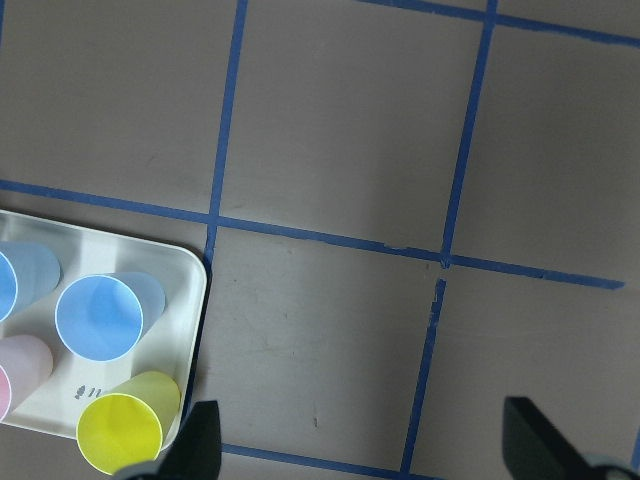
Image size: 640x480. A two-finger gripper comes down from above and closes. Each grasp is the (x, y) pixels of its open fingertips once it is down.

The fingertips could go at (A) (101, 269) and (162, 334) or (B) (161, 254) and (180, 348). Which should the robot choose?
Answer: A

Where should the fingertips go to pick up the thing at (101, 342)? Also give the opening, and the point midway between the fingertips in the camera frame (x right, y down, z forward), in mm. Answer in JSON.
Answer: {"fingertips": [[111, 260], [157, 338]], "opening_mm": 90, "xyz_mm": [-189, 58, 465]}

